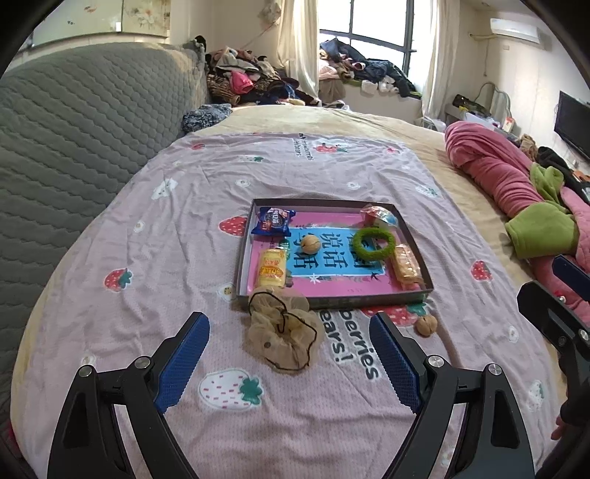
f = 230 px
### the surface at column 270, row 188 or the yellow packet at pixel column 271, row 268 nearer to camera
yellow packet at pixel column 271, row 268

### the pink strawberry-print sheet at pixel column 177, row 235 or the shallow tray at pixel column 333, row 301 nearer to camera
shallow tray

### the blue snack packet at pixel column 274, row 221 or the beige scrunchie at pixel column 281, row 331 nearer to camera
beige scrunchie

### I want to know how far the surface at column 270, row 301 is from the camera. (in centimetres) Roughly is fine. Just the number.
27

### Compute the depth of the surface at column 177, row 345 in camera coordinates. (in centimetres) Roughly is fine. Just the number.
8

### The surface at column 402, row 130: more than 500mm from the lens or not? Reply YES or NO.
YES

